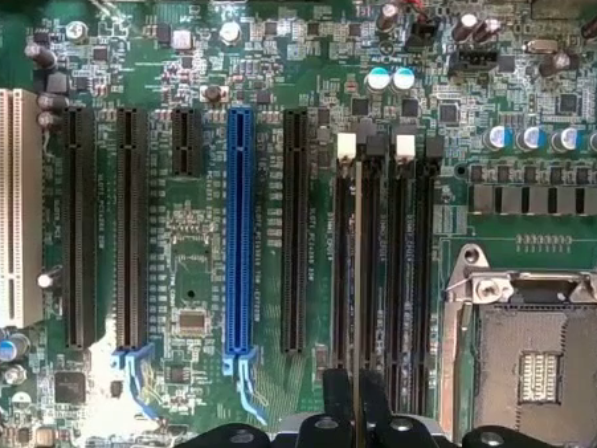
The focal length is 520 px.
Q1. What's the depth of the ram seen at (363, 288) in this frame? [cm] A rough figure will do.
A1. Around 20 cm.

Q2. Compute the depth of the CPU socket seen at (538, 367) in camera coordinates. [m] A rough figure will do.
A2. Around 0.20 m.

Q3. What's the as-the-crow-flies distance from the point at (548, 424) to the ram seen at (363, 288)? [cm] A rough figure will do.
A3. Around 9 cm.

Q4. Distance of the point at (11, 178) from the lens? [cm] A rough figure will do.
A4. Around 19 cm.

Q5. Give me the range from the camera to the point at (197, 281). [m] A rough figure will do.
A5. Around 0.20 m.

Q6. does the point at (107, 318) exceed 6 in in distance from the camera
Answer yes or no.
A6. Yes.

